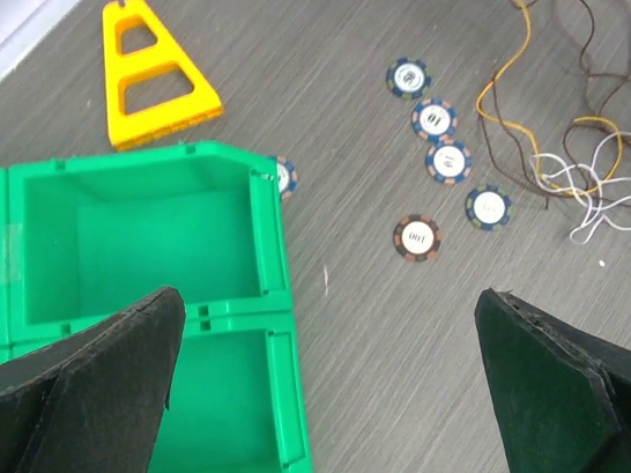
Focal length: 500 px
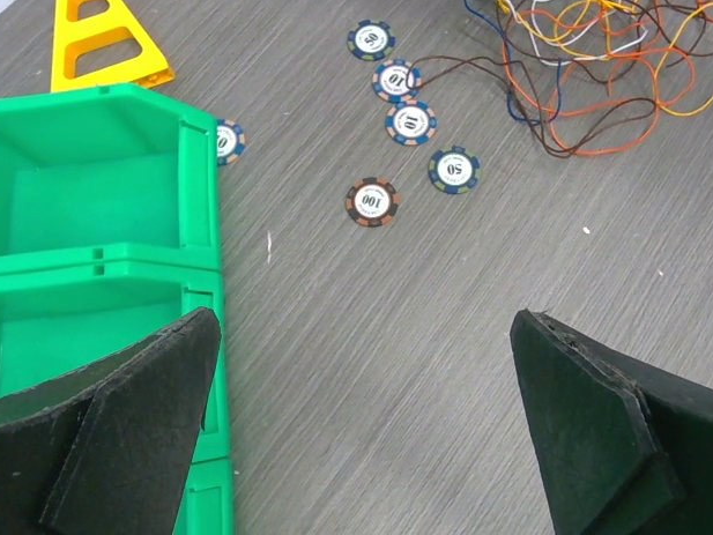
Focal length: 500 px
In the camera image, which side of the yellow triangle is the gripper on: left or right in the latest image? Right
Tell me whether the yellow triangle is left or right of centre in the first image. Left
